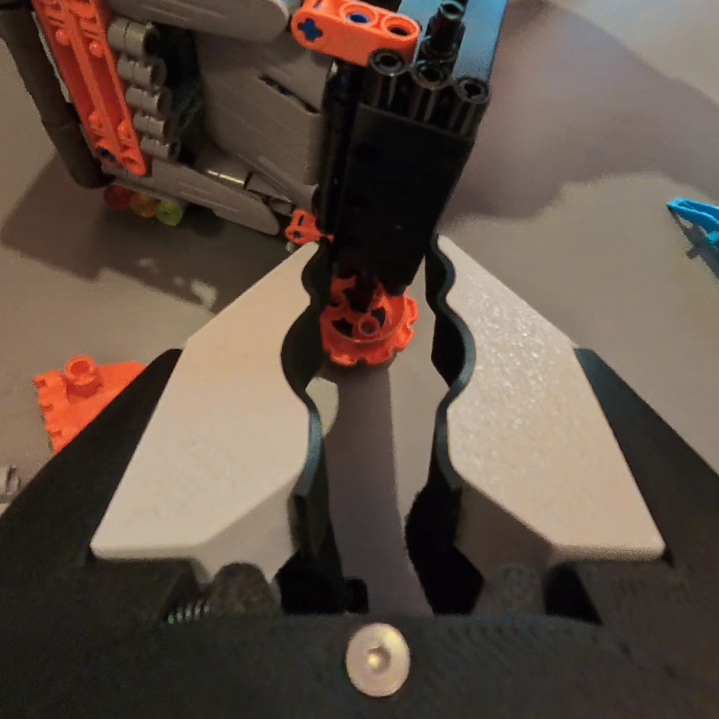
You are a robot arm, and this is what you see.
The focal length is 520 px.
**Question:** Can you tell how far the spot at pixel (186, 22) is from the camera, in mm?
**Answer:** 96 mm

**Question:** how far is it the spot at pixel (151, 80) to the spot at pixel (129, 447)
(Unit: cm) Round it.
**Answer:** 8 cm

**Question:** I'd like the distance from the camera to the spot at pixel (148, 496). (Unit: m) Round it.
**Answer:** 0.07 m

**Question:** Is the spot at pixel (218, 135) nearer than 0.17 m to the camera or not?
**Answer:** yes

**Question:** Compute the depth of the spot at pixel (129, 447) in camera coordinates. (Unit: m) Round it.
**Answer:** 0.08 m

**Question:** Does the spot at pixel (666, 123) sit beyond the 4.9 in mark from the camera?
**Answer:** yes

